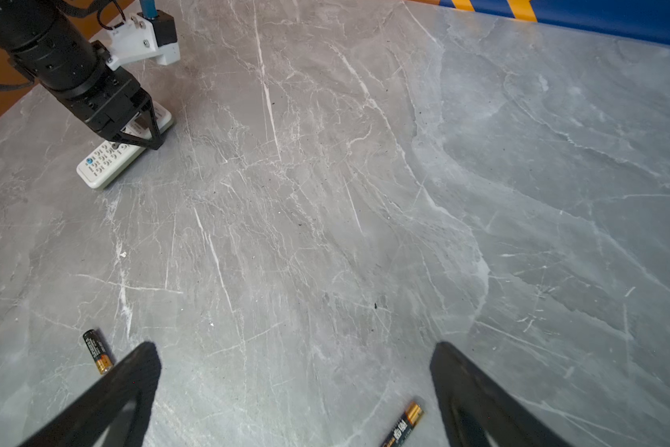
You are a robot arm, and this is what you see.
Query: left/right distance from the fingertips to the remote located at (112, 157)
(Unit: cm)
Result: Roughly 23 centimetres to the left for the remote located at (112, 157).
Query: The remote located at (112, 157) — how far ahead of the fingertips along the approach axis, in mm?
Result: I'd say 271 millimetres.
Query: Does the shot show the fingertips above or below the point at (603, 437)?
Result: In the shot, the fingertips are above the point at (603, 437).
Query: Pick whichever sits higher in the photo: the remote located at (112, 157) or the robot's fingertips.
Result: In the photo, the remote located at (112, 157) appears higher than the robot's fingertips.
